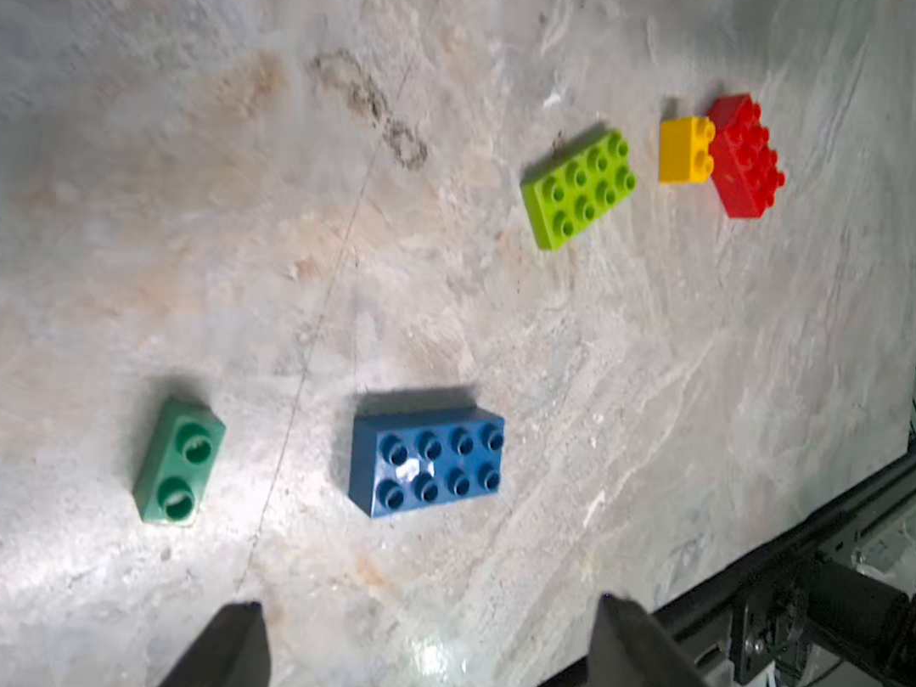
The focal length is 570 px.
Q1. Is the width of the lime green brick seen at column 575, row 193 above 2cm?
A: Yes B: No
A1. A: Yes

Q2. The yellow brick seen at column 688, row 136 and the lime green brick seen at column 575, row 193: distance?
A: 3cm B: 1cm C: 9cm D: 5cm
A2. C: 9cm

